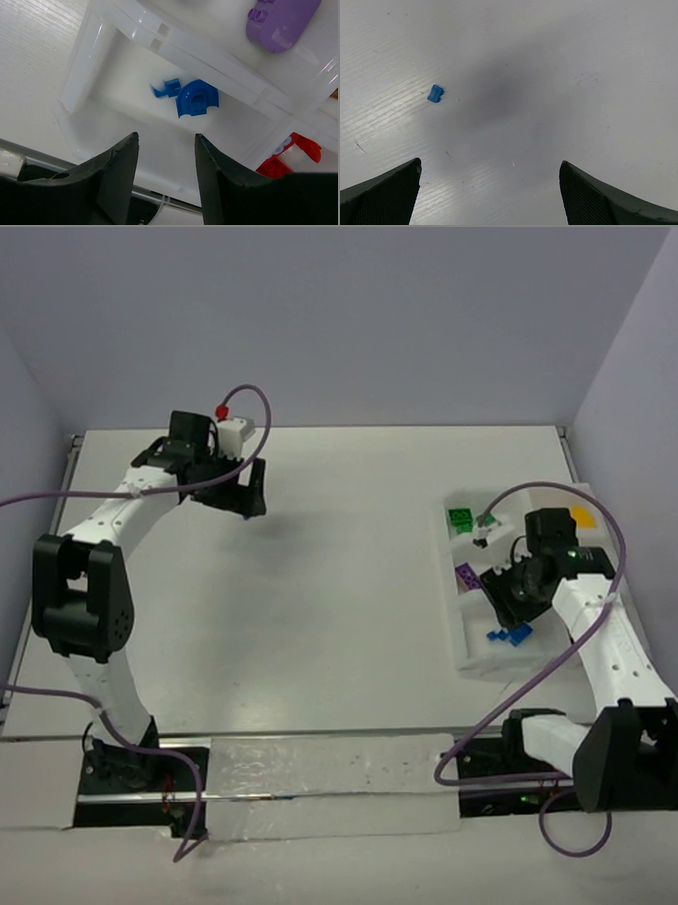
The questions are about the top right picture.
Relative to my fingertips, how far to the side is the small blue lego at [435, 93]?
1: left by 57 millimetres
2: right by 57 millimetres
1: left by 57 millimetres

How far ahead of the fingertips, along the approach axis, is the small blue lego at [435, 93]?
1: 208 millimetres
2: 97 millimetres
2: 97 millimetres

